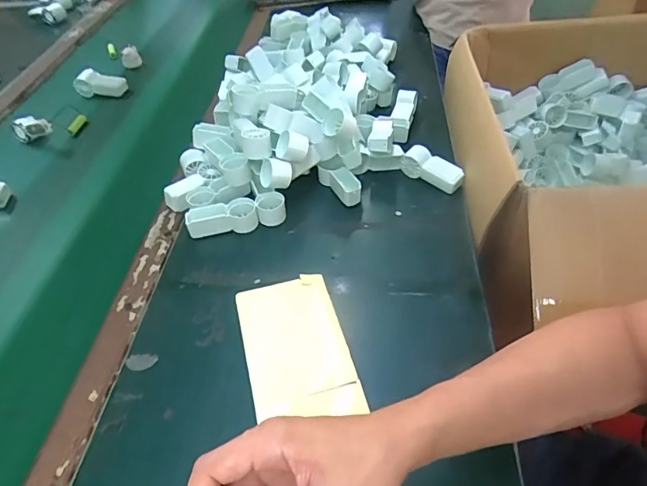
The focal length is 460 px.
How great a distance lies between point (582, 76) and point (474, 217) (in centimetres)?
43.0

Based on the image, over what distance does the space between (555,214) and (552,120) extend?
406 millimetres

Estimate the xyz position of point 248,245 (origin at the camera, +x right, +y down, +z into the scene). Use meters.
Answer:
(-0.099, 0.003, 0.606)

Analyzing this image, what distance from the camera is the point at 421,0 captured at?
3.578 ft

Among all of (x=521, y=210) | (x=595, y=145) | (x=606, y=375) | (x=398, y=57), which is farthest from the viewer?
(x=398, y=57)

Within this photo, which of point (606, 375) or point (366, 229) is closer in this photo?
point (606, 375)

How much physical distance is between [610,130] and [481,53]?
298 mm

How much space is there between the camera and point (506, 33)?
0.771m

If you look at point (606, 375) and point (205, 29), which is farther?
point (205, 29)

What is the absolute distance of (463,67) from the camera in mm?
724

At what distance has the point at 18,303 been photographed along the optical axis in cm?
59.8

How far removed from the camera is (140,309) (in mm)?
540

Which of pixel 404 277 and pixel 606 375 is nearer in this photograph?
pixel 606 375

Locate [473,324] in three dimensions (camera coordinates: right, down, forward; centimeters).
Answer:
(16.8, 9.1, 50.5)

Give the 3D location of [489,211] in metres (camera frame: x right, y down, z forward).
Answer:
(0.222, -0.041, 0.603)

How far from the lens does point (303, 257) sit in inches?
22.87

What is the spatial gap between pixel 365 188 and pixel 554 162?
16.33 inches

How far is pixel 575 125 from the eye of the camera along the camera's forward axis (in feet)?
2.679

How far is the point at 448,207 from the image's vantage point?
647 mm

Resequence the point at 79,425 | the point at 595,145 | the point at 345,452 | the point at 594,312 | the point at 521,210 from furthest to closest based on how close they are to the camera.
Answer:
the point at 595,145 > the point at 521,210 > the point at 79,425 > the point at 594,312 > the point at 345,452

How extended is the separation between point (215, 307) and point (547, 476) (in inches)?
16.55

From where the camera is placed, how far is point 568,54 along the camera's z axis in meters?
0.807

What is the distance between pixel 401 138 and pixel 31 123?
0.639 meters
